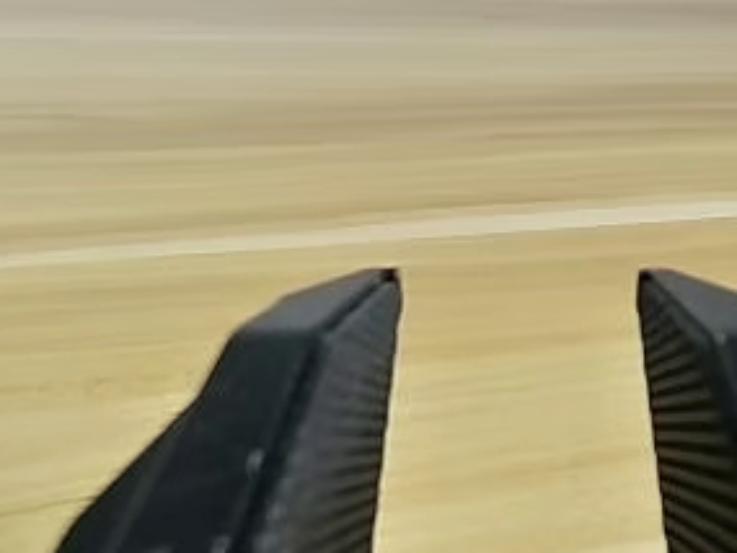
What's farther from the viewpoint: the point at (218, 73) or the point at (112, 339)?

The point at (218, 73).

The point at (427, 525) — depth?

158 mm.

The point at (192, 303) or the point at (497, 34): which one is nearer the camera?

The point at (192, 303).

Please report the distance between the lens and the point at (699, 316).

74 mm.

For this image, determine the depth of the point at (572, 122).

306 mm.

